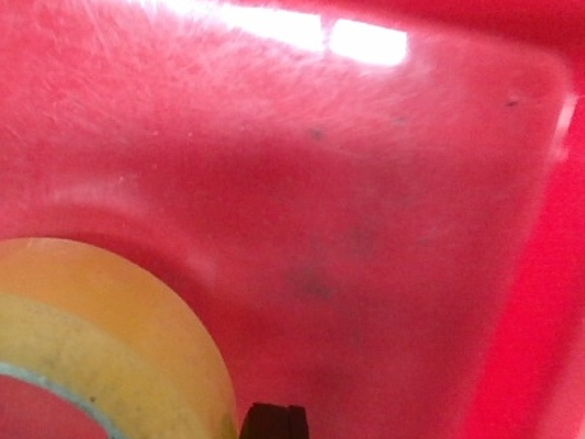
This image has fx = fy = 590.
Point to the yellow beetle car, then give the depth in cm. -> This photo doesn't show any yellow beetle car.
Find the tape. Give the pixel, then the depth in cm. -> column 17, row 342, 11.0 cm
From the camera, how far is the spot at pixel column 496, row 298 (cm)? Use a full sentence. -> The spot at pixel column 496, row 298 is at a depth of 19.7 cm.
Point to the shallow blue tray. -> This image doesn't seem to have a shallow blue tray in it.
